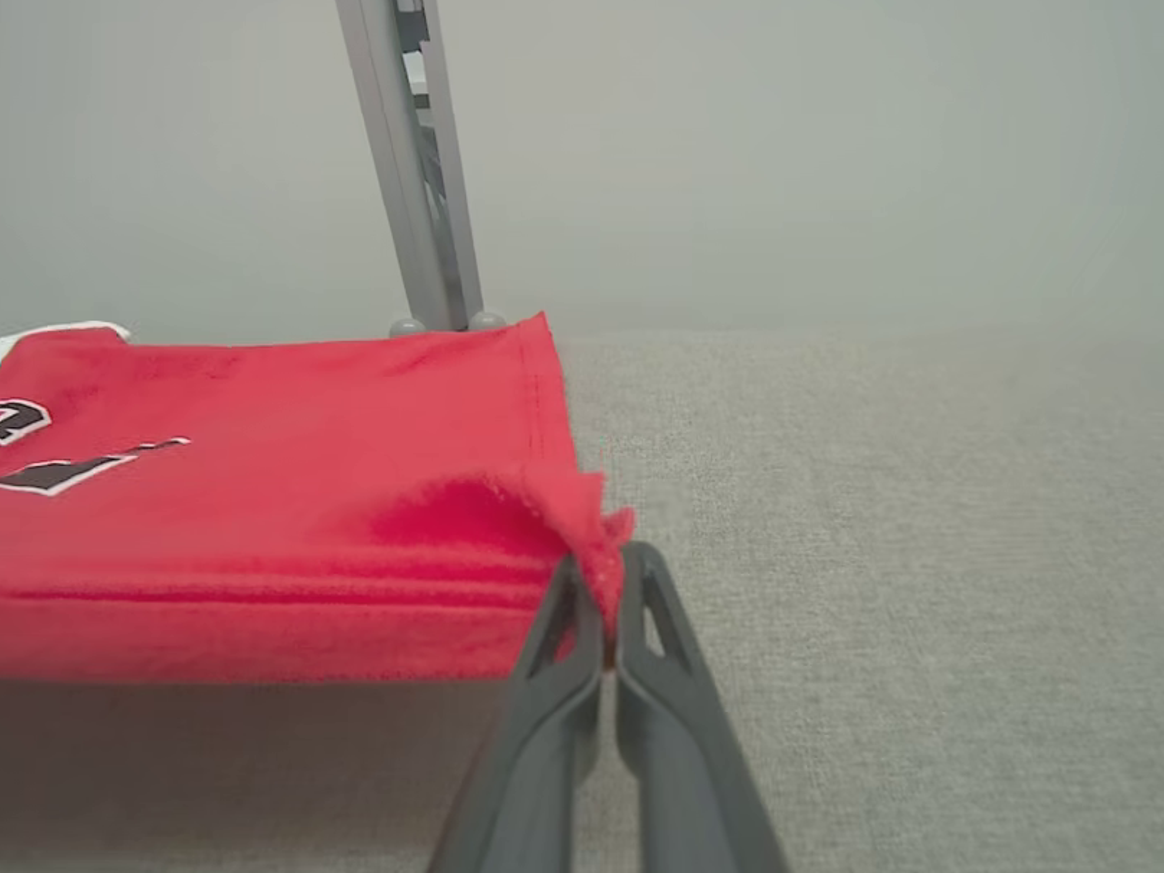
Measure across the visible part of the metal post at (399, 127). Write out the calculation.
True span ≈ 7.3 cm
Edge pixels: (367, 133), (453, 118)
Span in pixels = √((453 − 367)² + (133 − 118)²) = 87 px
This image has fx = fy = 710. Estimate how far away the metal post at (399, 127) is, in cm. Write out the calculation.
Depth = focal length × true span / span in pixels = 710 × 7.3 / 87 = 59.6 cm
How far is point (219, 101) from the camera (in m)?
0.574
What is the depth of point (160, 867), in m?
0.160
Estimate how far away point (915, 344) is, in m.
0.354
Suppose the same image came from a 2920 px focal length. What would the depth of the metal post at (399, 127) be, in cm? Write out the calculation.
Depth = focal length × true span / span in pixels = 2920 × 7.3 / 87 = 245.0 cm
